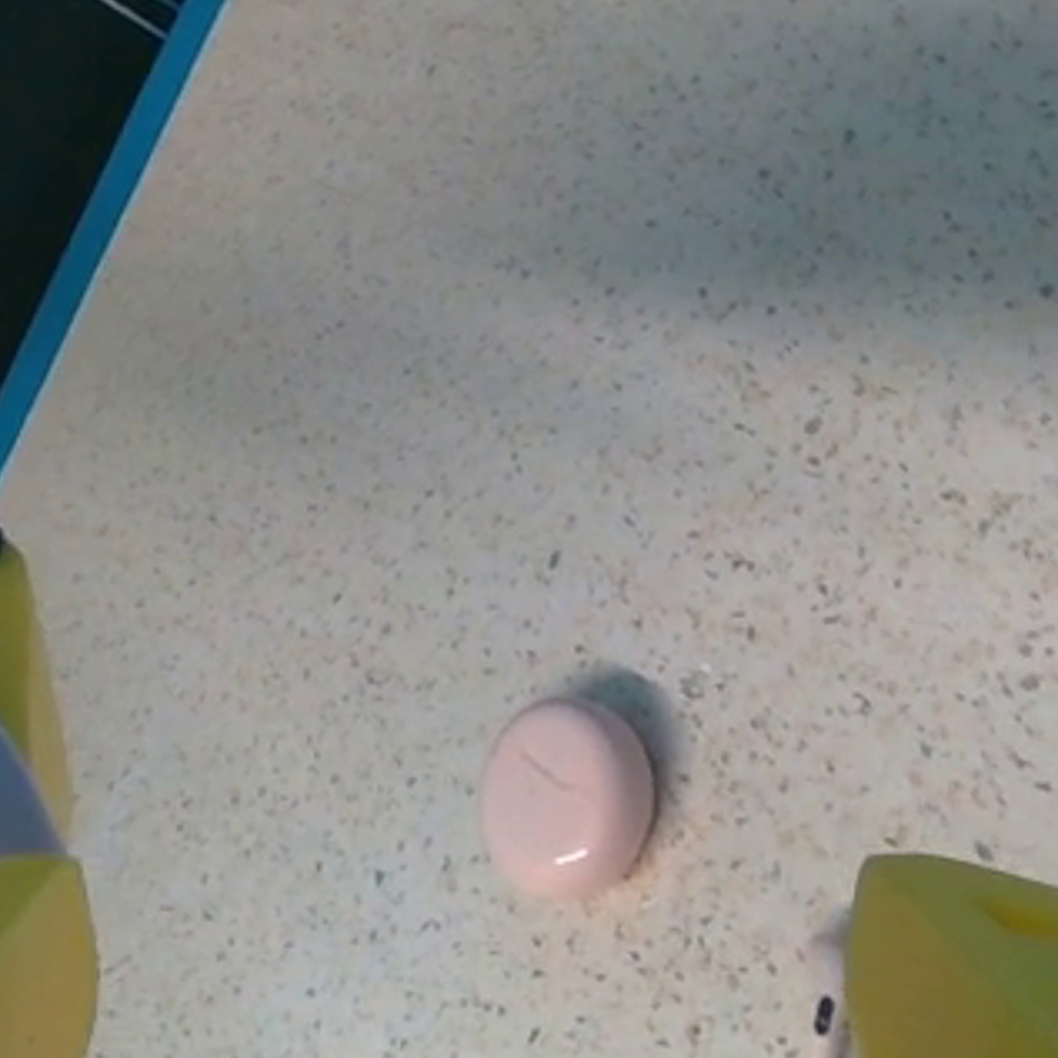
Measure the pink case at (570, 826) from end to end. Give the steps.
Physical size ≈ 4.8 cm
Endpoints: (570, 695), (570, 899)
Apparent size = 899 - 695 = 204 px
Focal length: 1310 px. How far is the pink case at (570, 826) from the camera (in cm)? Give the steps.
Depth = focal length × physical size / apparent size = 1310 × 4.8 / 204 = 30.8 cm
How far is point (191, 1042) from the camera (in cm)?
40.8
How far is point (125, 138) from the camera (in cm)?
74.5
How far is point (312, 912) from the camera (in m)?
0.392
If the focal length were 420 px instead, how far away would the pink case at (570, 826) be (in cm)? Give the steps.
Depth = focal length × physical size / apparent size = 420 × 4.8 / 204 = 9.9 cm
